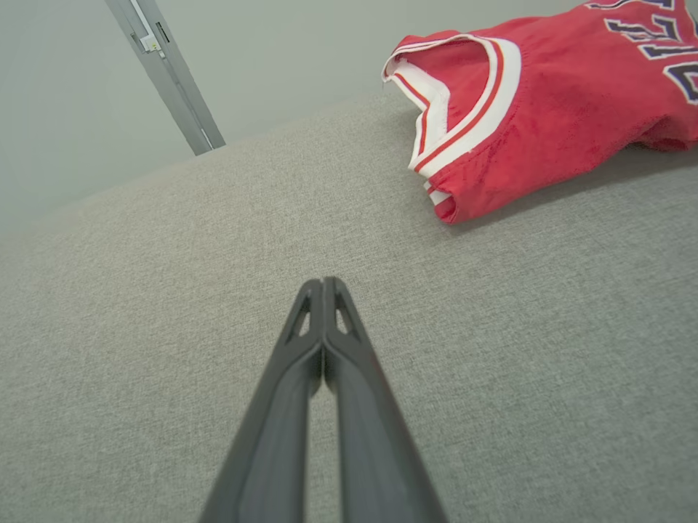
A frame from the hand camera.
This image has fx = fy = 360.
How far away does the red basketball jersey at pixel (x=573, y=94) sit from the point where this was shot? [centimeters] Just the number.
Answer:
21.0
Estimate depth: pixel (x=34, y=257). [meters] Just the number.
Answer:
0.345
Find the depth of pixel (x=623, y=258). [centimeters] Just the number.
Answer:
19.3
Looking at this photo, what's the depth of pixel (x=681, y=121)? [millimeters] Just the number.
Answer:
202
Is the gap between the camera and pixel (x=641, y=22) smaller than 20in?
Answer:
yes
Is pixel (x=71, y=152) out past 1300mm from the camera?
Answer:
no
